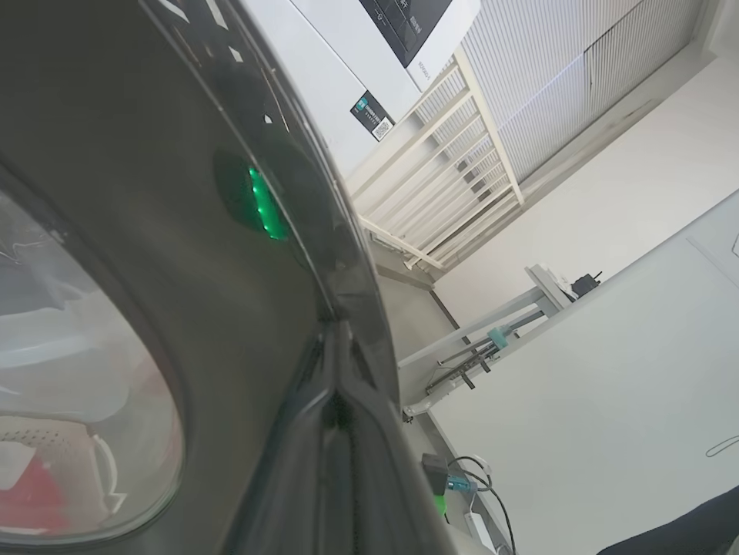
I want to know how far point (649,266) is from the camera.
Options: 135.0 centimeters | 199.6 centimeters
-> 135.0 centimeters
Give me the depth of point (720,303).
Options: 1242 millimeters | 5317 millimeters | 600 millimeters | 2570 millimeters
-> 1242 millimeters
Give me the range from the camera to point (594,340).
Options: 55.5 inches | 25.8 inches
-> 55.5 inches
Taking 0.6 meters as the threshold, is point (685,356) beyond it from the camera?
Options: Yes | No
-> Yes
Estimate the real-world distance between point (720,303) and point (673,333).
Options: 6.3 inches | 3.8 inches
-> 6.3 inches
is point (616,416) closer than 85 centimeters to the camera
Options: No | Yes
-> No
